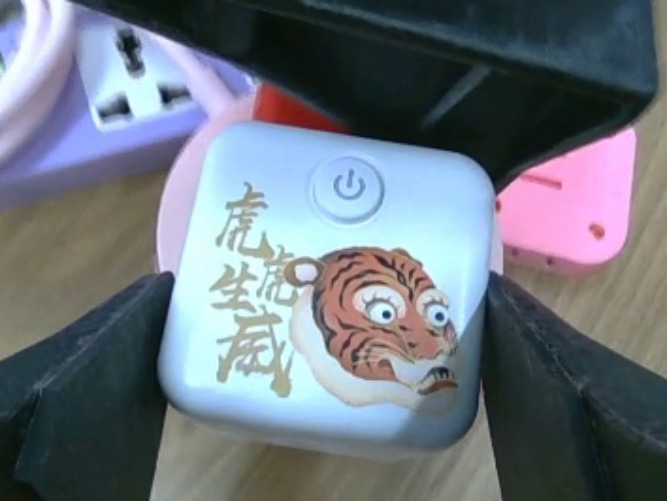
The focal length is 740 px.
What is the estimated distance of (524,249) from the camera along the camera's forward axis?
242mm

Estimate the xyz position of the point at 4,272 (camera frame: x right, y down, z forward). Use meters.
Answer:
(-0.108, 0.007, 0.246)

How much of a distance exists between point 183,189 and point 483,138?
9.1cm

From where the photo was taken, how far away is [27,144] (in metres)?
0.23

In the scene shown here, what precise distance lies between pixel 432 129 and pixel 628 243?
0.16 meters

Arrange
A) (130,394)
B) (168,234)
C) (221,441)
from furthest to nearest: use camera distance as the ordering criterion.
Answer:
(221,441)
(168,234)
(130,394)

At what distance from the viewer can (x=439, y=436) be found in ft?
0.41

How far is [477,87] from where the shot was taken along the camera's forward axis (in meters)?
0.12

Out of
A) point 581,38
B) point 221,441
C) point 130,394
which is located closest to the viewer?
point 581,38

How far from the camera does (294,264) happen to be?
0.415 ft

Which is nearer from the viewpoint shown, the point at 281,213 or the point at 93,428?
the point at 93,428

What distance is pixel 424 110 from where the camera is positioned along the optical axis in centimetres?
12.7

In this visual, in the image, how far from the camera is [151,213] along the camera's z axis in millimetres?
256

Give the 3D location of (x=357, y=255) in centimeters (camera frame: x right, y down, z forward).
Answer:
(0.4, 0.1, 12.7)

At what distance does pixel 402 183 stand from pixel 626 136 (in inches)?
6.21

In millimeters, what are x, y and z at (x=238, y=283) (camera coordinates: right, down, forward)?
(-16, 5, 126)

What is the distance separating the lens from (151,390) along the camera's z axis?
0.13 metres

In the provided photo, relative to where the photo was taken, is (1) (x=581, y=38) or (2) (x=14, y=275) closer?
(1) (x=581, y=38)

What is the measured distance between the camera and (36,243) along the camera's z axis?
0.820ft

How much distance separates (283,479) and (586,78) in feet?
0.56

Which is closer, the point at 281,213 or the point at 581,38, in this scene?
the point at 581,38

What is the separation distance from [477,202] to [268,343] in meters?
0.04

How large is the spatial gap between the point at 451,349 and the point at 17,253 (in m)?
0.18
